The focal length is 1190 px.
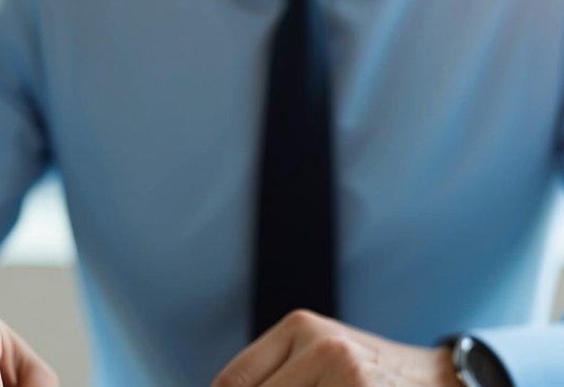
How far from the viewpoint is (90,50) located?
131 centimetres

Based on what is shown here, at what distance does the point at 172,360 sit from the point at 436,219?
339mm

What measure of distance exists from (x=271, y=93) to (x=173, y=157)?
139 mm

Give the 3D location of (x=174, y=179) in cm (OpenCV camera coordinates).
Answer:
(-12, -1, 130)

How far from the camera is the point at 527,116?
127cm

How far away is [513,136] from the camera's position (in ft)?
4.16

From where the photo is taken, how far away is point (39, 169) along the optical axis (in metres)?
1.37

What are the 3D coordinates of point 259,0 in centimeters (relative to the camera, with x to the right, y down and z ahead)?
(-2, -21, 128)

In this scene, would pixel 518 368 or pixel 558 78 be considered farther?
pixel 558 78

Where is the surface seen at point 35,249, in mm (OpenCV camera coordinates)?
(-501, 113, 2405)

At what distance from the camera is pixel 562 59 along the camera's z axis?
4.14 feet

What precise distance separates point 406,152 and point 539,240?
209 mm

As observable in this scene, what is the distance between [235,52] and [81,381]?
122 cm

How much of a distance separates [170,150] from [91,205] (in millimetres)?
117

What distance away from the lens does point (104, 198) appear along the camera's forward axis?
133 centimetres

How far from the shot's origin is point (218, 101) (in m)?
1.28

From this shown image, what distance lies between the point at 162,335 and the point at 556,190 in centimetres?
48

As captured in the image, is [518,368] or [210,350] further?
[210,350]

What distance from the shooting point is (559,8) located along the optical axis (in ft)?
4.12

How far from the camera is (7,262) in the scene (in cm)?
232
